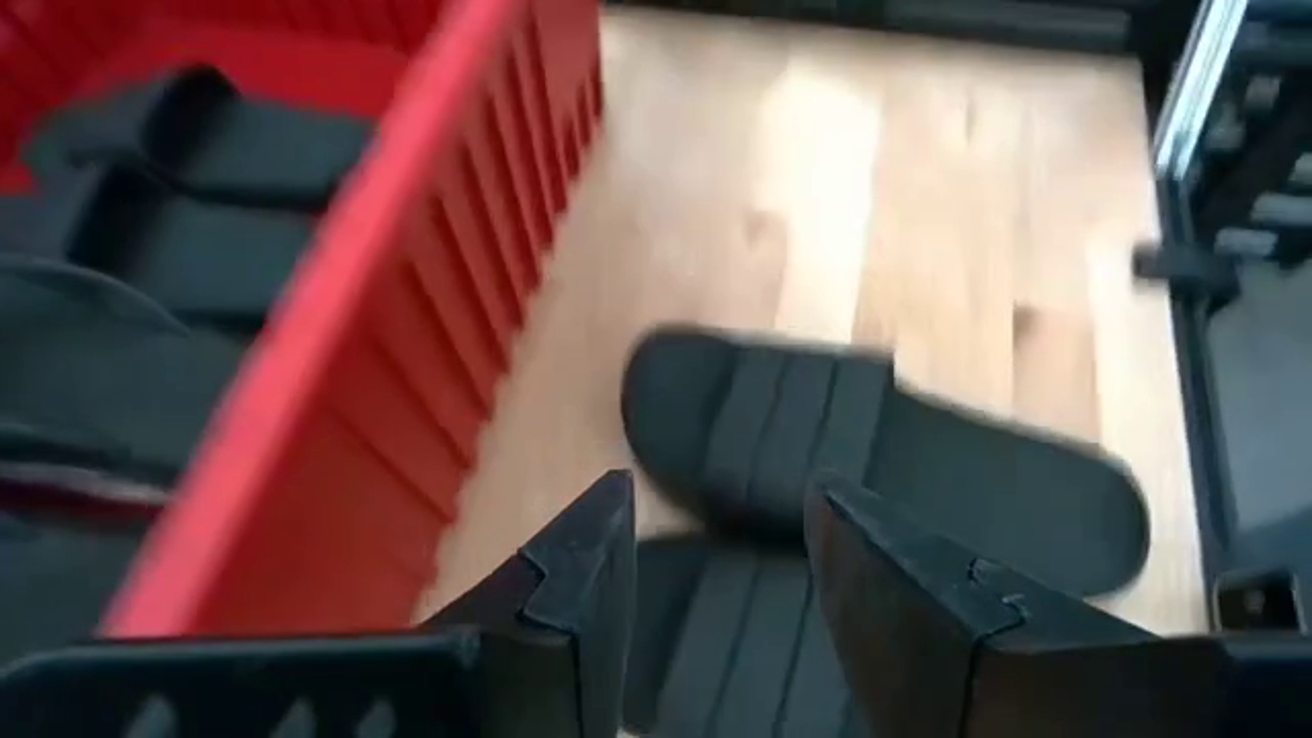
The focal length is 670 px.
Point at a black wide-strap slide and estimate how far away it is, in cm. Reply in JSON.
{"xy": [753, 411], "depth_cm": 32.1}
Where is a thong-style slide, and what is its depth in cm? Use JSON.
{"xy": [115, 378], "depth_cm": 32.2}
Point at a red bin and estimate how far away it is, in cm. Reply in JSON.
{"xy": [290, 550], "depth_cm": 19.4}
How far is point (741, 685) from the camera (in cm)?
26.2
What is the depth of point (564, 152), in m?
0.423
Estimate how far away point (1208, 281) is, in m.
0.397
